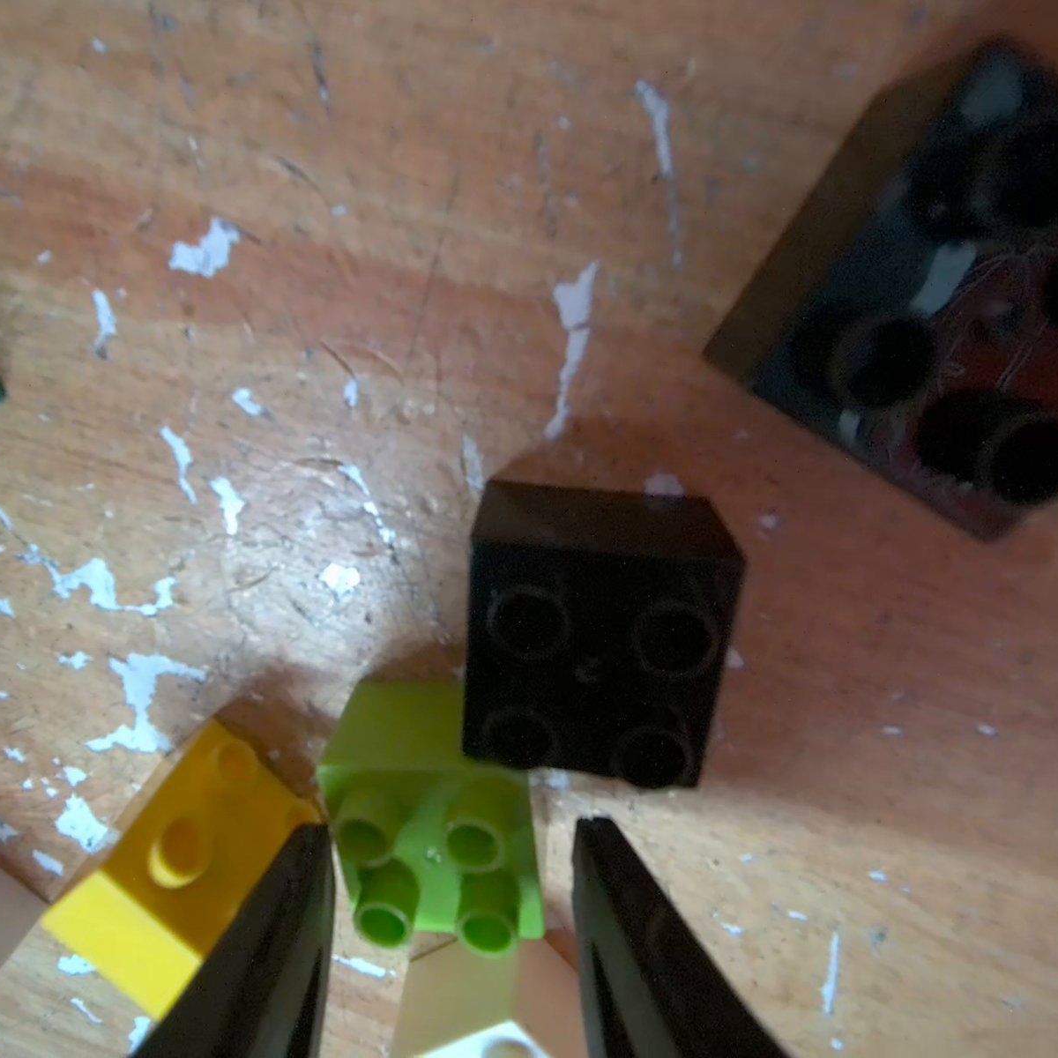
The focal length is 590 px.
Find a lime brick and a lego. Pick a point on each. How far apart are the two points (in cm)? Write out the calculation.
Lime brick: at (432, 821), depth ≈ 8.9 cm
Lego: at (603, 575), depth ≈ 7.1 cm
Offset in the image plane ≈ 4.2 cm
Depth offset = 8.9 - 7.1 = 1.8 cm
Distance = sqrt(offset in the image plane^2 + depth offset^2) = sqrt(4.2^2 + 1.8^2) = 4.6 cm
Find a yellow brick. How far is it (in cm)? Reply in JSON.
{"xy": [145, 916], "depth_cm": 8.8}
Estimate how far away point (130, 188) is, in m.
0.083
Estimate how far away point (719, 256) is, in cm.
7.4
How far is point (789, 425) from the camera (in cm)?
7.9
